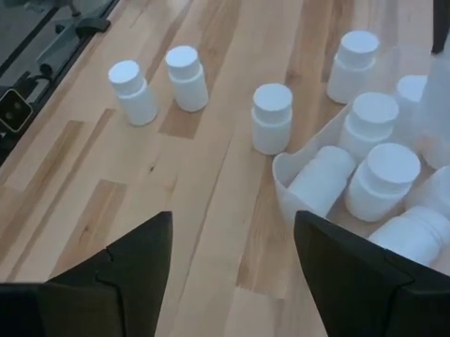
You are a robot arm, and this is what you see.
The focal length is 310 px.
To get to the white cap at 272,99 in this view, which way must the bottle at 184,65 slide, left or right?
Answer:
right
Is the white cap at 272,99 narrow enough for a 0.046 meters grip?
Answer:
yes
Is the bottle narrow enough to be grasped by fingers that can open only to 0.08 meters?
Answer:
yes
